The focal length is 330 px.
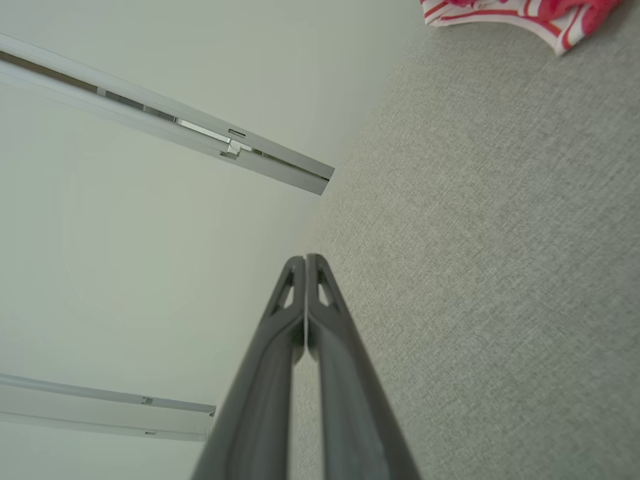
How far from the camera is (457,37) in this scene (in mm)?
261

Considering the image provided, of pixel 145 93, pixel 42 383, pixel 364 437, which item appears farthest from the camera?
pixel 42 383

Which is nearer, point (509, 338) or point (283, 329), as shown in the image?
point (283, 329)

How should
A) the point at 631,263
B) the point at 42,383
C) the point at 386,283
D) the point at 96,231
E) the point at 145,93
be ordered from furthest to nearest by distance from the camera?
the point at 42,383 > the point at 96,231 > the point at 145,93 > the point at 386,283 > the point at 631,263

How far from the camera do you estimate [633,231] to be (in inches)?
5.00

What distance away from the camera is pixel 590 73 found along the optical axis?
0.155 m

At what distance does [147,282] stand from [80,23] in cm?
58.5

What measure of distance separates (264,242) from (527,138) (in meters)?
0.706

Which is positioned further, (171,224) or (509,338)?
(171,224)

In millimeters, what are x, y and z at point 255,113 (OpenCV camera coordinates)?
(-130, -258, 656)

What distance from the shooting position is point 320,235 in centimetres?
38.9

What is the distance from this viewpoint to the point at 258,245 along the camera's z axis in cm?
83.7

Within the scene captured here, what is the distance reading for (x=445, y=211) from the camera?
214 mm

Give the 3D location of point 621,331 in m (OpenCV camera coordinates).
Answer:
(0.108, 0.033, 0.123)

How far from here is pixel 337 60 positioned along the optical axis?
24.55 inches

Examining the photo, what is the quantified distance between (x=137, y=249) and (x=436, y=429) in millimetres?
792

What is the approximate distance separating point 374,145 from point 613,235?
22.8 cm

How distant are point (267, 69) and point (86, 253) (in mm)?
605

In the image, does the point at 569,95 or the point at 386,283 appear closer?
the point at 569,95

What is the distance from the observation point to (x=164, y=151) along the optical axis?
661 mm

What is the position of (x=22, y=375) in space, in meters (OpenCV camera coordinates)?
(-0.928, 0.424, 0.936)

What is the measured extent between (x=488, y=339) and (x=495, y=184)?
8.3cm

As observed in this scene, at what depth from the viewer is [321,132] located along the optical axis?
70.0 cm
